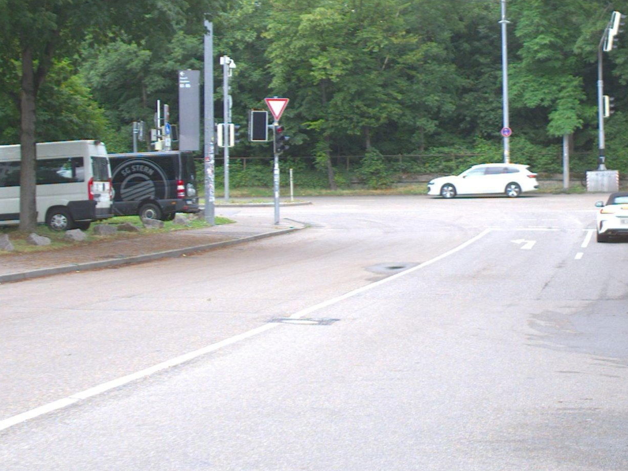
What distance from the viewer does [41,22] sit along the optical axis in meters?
37.7

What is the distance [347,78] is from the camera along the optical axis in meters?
77.4

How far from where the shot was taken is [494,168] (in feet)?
254

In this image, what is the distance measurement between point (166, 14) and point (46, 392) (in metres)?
27.3

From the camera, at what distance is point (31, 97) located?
42936 millimetres

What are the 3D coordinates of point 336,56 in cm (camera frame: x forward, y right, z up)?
(7827, 101, 795)

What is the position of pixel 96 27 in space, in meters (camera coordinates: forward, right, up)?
(40.07, -4.97, 4.72)

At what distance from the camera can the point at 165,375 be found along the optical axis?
580 inches

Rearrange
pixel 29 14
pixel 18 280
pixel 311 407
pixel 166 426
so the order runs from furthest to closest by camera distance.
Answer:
pixel 29 14 → pixel 18 280 → pixel 311 407 → pixel 166 426

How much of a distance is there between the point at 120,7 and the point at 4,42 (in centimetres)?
322

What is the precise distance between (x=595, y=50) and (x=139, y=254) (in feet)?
149

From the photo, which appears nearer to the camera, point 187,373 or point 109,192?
point 187,373

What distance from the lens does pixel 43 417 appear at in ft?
38.6

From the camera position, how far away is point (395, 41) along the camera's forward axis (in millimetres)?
78608

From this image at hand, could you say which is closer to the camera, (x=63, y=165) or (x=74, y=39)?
(x=74, y=39)

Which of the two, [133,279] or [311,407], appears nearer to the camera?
[311,407]

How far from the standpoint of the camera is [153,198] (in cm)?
5593

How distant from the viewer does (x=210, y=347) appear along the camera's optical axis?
17333 millimetres

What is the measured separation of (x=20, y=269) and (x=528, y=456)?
69.1ft

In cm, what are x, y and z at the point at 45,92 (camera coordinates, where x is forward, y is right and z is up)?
(4246, -653, 346)

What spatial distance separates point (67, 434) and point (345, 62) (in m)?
68.3

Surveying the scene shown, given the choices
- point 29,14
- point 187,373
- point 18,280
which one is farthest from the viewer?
point 29,14

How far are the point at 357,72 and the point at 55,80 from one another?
121 feet
